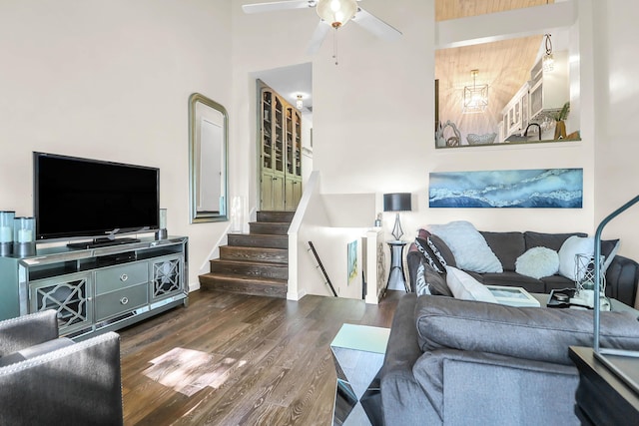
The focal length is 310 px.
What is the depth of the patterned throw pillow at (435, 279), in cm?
183.3
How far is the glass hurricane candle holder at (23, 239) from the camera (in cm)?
223.6
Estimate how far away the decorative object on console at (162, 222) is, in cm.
345.1
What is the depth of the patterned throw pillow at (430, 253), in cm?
277.9
